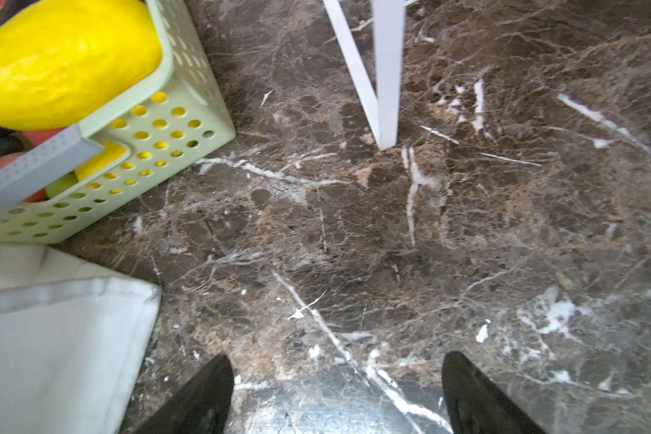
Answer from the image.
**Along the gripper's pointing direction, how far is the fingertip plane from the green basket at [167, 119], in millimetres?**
Still 117 mm.

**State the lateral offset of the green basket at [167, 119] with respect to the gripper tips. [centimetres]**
Roughly 11.1 cm left.

